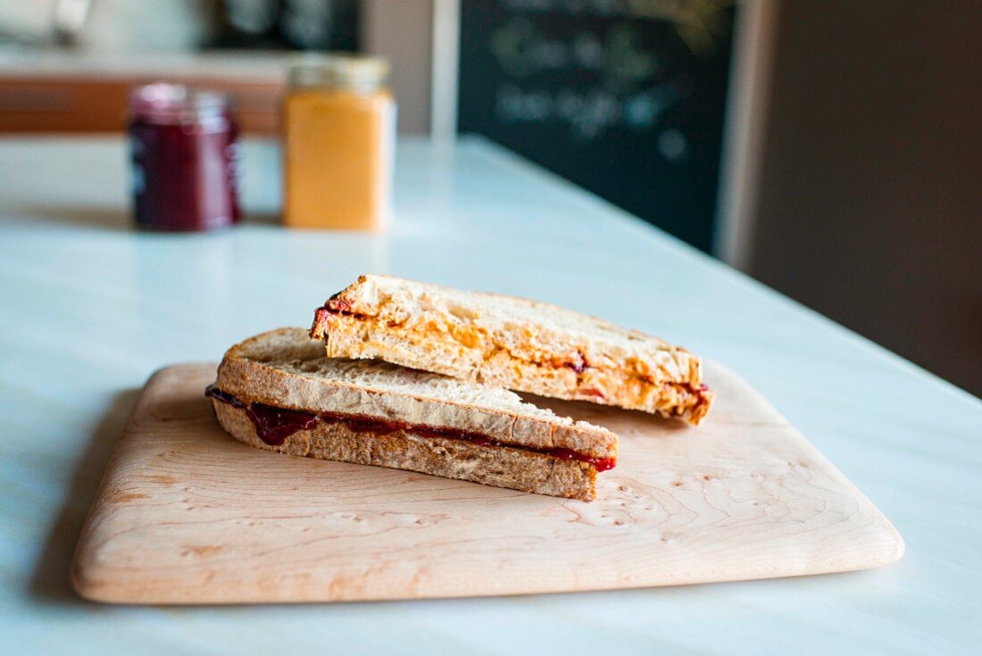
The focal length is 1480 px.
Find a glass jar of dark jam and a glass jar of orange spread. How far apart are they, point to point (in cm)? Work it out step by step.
Glass jar of dark jam: pixel (183, 158), depth ≈ 91.3 cm
Glass jar of orange spread: pixel (337, 144), depth ≈ 93.6 cm
Difference in the image plane ≈ 9.4 cm
Depth difference = 93.6 - 91.3 = 2.3 cm
Straight-line distance = √(difference in the image plane² + depth difference²) = √(9.4² + 2.3²) = 9.7 cm
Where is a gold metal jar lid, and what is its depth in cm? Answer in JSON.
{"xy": [340, 71], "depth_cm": 93.0}
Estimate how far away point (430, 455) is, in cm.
58.4
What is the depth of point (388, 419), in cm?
58.5
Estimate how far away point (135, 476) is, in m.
0.575
